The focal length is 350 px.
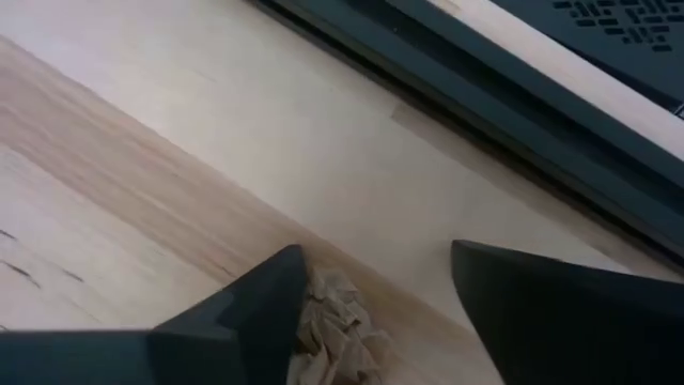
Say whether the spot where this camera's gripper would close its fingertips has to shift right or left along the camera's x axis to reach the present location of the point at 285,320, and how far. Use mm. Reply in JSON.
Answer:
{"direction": "left", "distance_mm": 25}

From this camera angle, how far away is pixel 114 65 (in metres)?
0.10

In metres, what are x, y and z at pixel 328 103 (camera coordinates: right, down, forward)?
(-0.004, -0.028, 0.105)

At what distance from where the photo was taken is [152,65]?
0.10 meters

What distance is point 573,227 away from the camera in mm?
107

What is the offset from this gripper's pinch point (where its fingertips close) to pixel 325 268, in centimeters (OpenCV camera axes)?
(-1.6, 0.4, -0.5)

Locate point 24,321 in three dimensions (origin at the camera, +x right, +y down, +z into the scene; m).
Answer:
(-0.094, 0.037, 0.101)

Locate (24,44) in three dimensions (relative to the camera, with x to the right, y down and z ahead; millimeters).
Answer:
(-95, -45, 102)

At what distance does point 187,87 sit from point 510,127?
0.317 feet

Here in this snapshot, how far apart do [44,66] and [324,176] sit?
0.09m

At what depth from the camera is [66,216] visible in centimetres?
10.2

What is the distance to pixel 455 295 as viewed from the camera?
106 millimetres

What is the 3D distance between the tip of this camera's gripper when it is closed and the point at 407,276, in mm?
12

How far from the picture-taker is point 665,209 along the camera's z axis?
9.8 cm

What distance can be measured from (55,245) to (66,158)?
26 millimetres

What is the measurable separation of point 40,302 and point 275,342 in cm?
7.7

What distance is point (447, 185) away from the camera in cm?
10.6

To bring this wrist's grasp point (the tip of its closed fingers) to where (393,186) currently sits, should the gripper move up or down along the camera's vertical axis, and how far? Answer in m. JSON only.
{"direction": "up", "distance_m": 0.021}

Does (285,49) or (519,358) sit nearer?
(519,358)

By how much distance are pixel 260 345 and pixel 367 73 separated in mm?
80

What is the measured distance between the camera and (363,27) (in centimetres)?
9.9

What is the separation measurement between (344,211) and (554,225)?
0.07m

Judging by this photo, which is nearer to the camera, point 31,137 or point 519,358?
point 519,358

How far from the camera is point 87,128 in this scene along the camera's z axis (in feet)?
0.34
